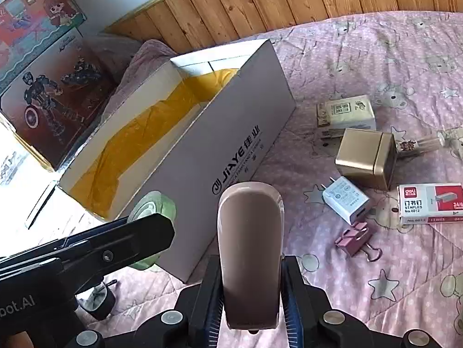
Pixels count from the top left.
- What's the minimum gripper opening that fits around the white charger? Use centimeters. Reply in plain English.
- It's about 3.2 cm across.
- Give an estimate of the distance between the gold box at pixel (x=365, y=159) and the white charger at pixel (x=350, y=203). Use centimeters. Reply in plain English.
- I get 4.5 cm.
